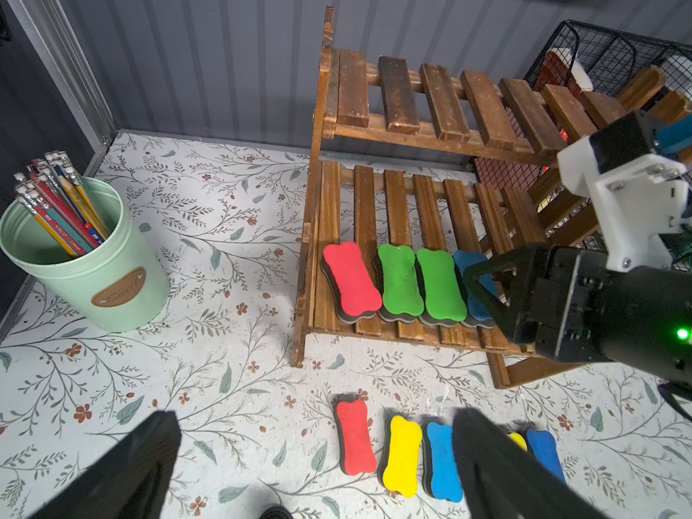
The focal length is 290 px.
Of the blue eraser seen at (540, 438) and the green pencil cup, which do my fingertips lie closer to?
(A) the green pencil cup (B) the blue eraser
A

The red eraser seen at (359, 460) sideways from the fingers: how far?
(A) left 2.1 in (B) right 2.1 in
B

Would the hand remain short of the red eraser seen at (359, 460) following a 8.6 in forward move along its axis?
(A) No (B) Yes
A

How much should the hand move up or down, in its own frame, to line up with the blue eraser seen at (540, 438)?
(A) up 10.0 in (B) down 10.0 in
B

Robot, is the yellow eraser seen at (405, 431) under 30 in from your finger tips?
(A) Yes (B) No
A

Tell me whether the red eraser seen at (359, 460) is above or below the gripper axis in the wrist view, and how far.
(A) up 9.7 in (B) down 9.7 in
B

